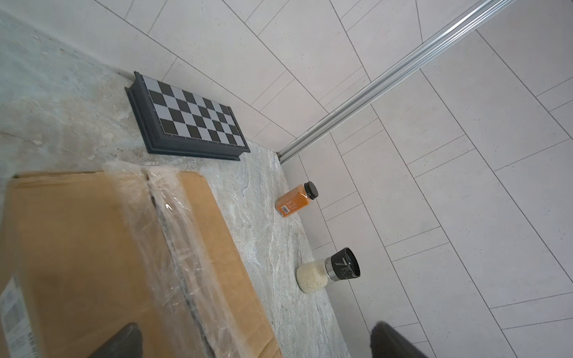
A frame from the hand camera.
### Give me the range from the camera to the spot at (517, 317). Use centimeters. Answer in JSON.
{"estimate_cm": 51.9}

### Could you tell me how far apart the spot at (517, 317) and the spot at (381, 0) really are? Use centimeters. Answer in JSON.
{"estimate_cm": 64.9}

### Pick the nearer of the spot at (381, 0) and the spot at (467, 43). Answer in JSON.
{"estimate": "spot at (381, 0)"}

